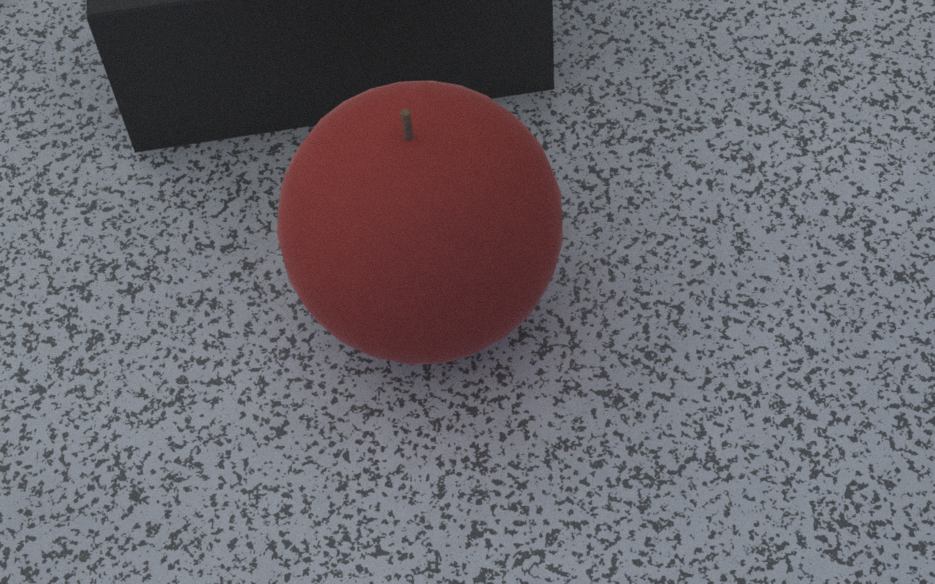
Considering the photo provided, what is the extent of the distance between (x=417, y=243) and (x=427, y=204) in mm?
10

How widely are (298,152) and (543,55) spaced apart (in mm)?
107

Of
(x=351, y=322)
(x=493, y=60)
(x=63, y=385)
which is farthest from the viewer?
(x=493, y=60)

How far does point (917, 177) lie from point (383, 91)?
174 millimetres

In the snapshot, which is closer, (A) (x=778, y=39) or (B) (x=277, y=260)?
(B) (x=277, y=260)

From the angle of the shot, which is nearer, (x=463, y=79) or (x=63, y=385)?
(x=63, y=385)

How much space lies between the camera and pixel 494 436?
44.8 centimetres

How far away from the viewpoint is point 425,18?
0.484 meters

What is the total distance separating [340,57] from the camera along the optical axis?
0.493 meters

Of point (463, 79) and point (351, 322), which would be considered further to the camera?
point (463, 79)

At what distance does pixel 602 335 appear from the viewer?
1.525ft

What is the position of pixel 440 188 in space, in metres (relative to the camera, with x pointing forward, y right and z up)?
(0.409, -0.007, 0.027)

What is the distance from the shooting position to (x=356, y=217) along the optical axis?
1.344ft

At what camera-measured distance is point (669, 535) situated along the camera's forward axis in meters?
0.427

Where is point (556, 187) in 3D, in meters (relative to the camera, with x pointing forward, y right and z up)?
(0.438, 0.025, 0.029)

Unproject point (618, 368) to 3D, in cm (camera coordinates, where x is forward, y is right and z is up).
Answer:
(45.8, 4.4, -2.2)

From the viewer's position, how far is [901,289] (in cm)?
46.8

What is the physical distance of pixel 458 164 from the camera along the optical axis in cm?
41.2

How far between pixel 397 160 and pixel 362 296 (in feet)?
0.120

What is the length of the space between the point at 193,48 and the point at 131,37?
0.019 metres

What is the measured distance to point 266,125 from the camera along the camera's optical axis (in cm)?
51.3

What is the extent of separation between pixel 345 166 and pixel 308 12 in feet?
0.263

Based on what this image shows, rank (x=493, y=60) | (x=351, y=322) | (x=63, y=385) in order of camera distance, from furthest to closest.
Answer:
(x=493, y=60) → (x=63, y=385) → (x=351, y=322)
